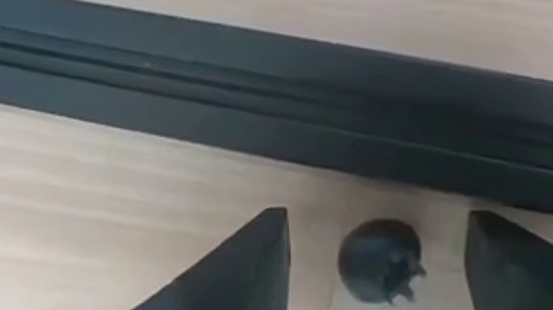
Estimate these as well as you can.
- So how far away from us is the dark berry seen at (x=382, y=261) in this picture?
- 9.0cm
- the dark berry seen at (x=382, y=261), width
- 1.3cm
